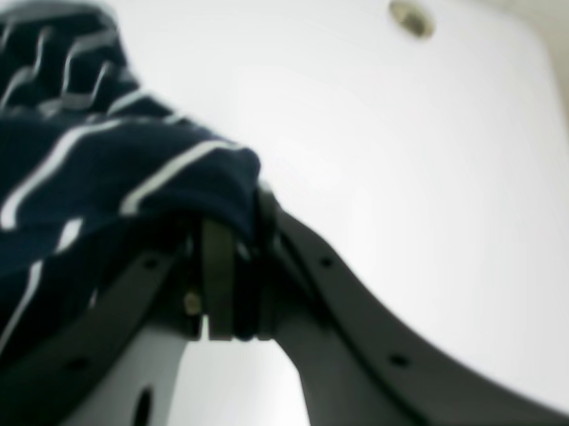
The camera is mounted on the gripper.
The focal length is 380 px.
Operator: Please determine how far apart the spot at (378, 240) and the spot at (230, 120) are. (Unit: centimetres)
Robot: roughly 16.0 cm
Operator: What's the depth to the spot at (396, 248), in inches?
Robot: roughly 13.1 in
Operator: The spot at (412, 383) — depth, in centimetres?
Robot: roughly 5.5 cm
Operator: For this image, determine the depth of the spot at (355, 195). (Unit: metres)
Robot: roughly 0.340 m
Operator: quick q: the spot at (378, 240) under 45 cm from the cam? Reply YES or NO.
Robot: YES
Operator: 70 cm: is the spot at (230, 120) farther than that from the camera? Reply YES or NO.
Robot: NO
